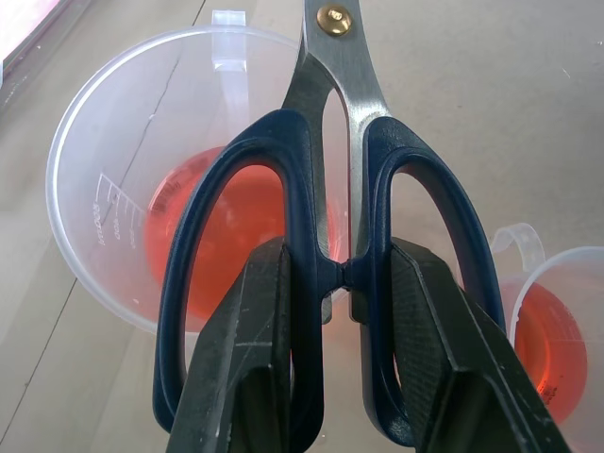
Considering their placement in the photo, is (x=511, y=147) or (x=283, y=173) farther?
(x=511, y=147)

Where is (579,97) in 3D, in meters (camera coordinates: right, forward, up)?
(0.186, 0.241, 0.087)

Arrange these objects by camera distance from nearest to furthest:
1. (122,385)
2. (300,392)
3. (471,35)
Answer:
1. (300,392)
2. (122,385)
3. (471,35)

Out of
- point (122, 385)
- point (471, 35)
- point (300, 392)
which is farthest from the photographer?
point (471, 35)

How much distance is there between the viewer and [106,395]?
0.590 ft

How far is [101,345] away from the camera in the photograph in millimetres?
185

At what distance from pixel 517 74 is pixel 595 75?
0.06 m

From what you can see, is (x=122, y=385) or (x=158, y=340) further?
(x=122, y=385)

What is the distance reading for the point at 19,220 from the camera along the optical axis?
0.649 ft

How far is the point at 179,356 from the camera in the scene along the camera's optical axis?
0.08 m

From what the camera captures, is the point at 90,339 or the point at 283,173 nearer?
the point at 283,173

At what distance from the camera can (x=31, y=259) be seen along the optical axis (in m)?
0.19

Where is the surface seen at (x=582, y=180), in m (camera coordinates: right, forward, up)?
(0.175, 0.225, 0.030)

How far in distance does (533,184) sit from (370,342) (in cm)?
19.8

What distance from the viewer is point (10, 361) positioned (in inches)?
7.07

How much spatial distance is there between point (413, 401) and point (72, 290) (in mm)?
188

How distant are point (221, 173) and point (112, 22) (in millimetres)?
213

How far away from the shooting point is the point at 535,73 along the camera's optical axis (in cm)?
24.5

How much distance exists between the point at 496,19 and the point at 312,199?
0.26 metres

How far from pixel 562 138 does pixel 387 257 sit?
22.0 cm

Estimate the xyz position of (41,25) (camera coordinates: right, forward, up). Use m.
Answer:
(-0.156, 0.221, 0.124)

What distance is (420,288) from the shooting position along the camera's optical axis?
0.07 metres

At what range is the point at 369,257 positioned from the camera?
8.2cm
